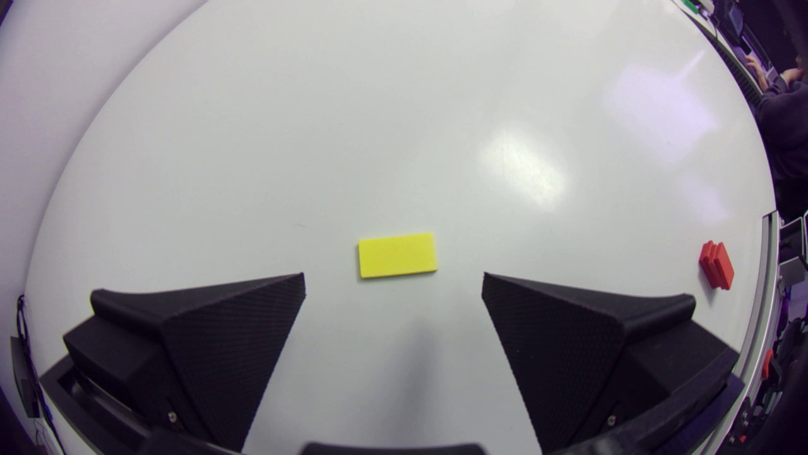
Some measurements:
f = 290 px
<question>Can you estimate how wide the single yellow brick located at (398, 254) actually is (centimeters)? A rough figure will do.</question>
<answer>2 centimeters</answer>
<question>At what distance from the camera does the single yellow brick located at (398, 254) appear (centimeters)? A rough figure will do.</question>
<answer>16 centimeters</answer>
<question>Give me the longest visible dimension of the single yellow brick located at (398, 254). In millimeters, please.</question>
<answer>42 millimeters</answer>
